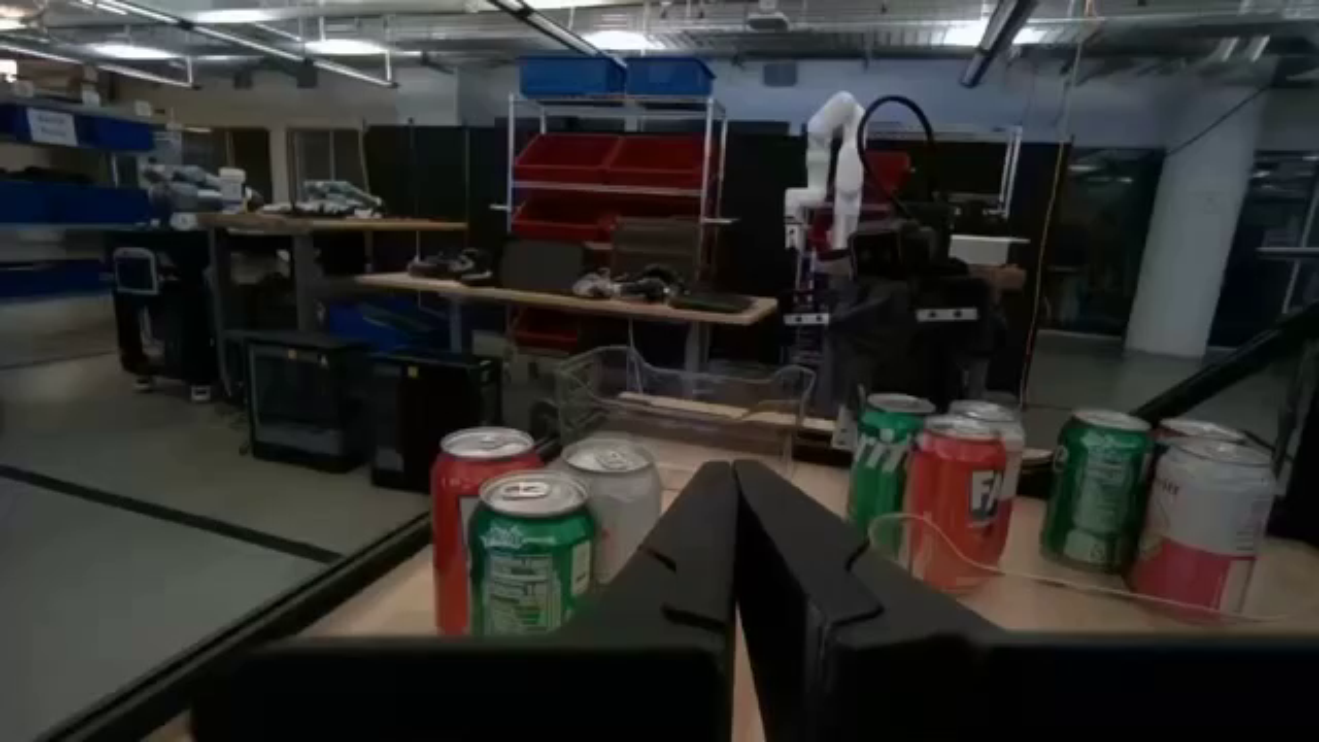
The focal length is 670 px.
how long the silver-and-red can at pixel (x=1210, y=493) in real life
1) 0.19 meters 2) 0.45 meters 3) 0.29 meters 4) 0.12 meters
4) 0.12 meters
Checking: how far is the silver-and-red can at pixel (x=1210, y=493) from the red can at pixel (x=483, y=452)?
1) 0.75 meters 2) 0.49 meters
2) 0.49 meters
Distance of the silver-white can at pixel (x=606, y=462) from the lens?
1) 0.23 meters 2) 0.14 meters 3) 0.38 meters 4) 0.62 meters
3) 0.38 meters
